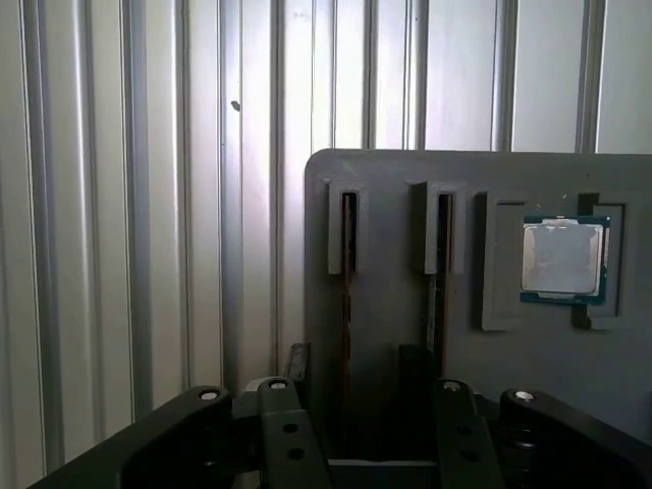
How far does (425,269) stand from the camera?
0.502 feet

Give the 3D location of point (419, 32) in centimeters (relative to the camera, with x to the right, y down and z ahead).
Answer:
(4.0, -9.3, 17.2)

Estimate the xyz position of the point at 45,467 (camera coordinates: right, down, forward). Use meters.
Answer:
(-0.129, 0.100, 0.182)

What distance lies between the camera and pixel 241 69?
17.1cm

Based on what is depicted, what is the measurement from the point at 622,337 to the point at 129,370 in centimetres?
22.2

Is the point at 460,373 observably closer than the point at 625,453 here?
No

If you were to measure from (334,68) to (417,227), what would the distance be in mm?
77

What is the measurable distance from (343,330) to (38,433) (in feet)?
0.48

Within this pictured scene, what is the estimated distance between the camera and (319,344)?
17.4cm

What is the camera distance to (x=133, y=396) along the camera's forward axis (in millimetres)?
181

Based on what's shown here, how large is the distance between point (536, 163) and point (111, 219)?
184mm

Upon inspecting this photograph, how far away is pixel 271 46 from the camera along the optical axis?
6.70 inches

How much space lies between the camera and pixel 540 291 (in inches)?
6.70

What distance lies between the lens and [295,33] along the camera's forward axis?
170mm

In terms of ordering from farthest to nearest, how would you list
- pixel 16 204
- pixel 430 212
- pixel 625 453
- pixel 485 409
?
pixel 16 204
pixel 430 212
pixel 485 409
pixel 625 453

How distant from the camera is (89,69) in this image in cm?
16.8

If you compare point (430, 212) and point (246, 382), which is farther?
point (246, 382)
